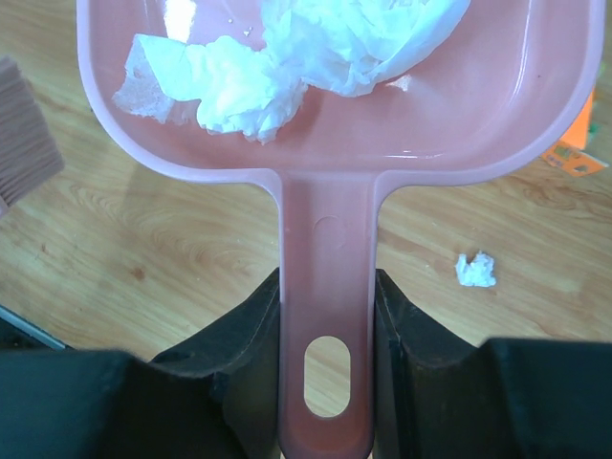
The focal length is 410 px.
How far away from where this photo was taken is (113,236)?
1.565 ft

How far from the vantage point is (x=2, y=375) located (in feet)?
0.12

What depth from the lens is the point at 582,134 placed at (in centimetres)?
29.2

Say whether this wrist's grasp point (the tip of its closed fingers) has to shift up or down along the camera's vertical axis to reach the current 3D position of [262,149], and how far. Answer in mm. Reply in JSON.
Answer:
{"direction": "up", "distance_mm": 44}

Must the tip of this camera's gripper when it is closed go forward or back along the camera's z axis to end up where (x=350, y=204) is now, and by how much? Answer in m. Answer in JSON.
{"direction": "back", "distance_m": 0.040}

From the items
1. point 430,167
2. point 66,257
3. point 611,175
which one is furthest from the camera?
point 66,257

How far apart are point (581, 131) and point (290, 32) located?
0.27 m

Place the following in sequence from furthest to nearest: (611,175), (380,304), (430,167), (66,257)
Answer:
(66,257) → (611,175) → (430,167) → (380,304)

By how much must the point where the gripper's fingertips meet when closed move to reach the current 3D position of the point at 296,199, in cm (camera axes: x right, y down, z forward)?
(-0.4, -2.5, -3.9)

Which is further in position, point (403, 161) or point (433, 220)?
point (433, 220)

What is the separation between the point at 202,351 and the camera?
77 millimetres

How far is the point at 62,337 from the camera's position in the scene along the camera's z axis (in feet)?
1.61

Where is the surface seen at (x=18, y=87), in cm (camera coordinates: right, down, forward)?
(-20.9, -10.3, 30.7)

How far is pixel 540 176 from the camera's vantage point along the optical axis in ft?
1.20

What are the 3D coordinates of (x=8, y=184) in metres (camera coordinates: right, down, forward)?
(-0.236, -0.036, 0.335)

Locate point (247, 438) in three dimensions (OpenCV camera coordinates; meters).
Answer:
(-0.012, 0.042, 0.083)

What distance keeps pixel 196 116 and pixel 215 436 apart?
0.10 m

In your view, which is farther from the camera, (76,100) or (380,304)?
(76,100)

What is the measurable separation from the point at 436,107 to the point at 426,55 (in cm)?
1.6

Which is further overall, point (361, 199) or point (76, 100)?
point (76, 100)

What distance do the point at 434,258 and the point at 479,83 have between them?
28.1cm

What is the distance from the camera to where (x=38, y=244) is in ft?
1.65

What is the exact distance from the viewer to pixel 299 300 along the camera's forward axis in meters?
0.11

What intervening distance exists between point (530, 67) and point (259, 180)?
3.55 inches

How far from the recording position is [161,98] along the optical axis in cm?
12.6

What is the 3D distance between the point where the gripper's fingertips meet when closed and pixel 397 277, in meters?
0.26

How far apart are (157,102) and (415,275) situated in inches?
12.54
